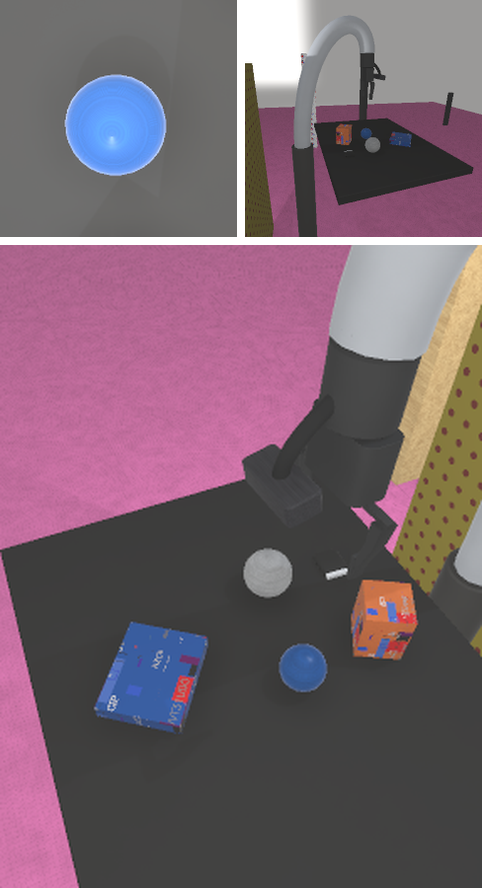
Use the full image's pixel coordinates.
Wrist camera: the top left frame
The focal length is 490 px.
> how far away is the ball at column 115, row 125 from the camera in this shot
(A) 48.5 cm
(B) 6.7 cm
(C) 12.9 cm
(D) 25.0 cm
(D) 25.0 cm
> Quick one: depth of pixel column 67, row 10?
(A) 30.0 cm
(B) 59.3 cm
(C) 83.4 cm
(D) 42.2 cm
(A) 30.0 cm
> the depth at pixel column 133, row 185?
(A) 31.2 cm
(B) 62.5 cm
(A) 31.2 cm
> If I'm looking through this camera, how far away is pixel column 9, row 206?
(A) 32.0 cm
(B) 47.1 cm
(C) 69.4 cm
(A) 32.0 cm
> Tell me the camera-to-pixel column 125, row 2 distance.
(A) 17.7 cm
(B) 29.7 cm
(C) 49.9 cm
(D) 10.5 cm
(B) 29.7 cm
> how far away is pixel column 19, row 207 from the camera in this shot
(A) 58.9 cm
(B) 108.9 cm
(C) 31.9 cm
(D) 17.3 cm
(C) 31.9 cm
